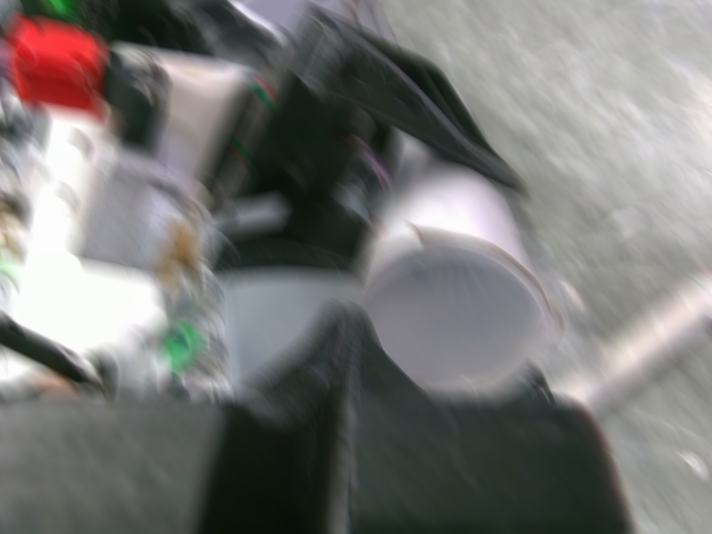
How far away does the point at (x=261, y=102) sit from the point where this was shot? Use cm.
15.8 centimetres
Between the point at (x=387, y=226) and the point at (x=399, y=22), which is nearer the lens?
the point at (x=387, y=226)
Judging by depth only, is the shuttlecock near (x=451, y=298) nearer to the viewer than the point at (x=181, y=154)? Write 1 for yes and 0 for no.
0
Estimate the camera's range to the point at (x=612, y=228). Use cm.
35.6 centimetres
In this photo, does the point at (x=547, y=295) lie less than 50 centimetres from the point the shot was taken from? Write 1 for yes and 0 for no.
1
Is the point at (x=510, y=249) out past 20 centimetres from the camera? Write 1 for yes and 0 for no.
0
